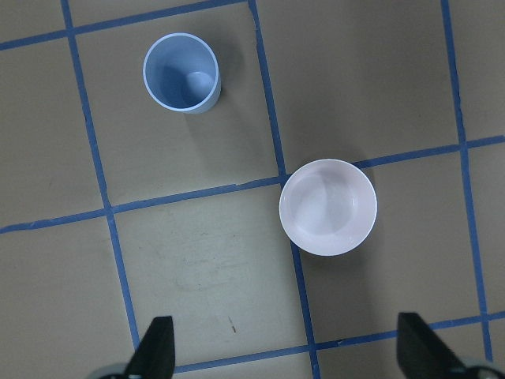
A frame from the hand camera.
<question>The cup at (181,69) is to the right of the end effector, true?
A) Yes
B) No</question>
<answer>B) No</answer>
<question>how far ahead of the gripper tips is the cup at (181,69) along its axis
A) 32.4 centimetres
B) 154.7 centimetres
C) 70.7 centimetres</question>
<answer>A) 32.4 centimetres</answer>
